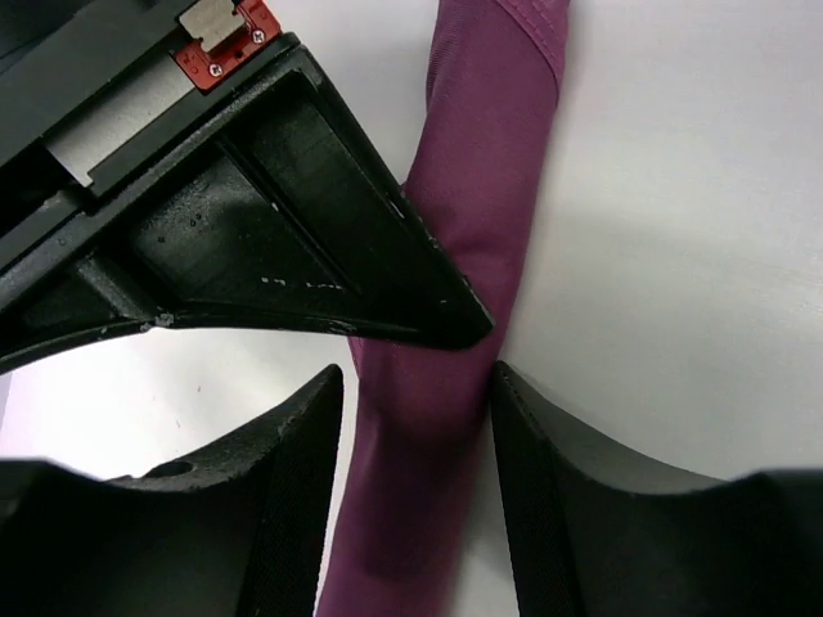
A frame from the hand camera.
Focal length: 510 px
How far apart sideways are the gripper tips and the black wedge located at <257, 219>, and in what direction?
1.3 inches to the left
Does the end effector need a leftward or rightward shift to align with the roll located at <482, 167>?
right
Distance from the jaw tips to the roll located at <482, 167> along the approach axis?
1.6 inches
